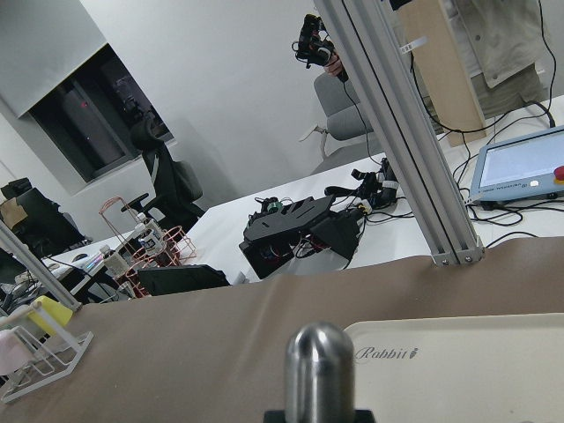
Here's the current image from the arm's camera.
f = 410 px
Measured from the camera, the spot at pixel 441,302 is 557mm away.
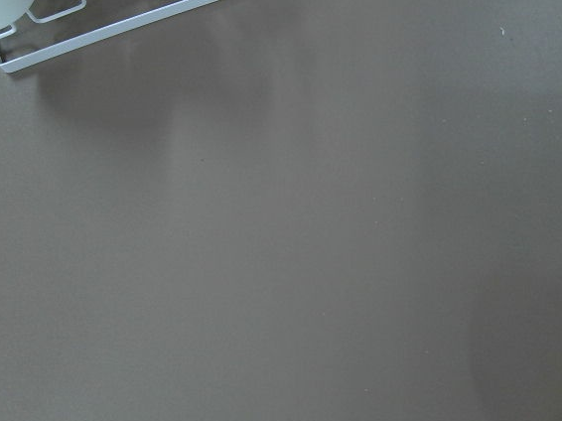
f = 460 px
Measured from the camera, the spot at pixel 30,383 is 360mm away.
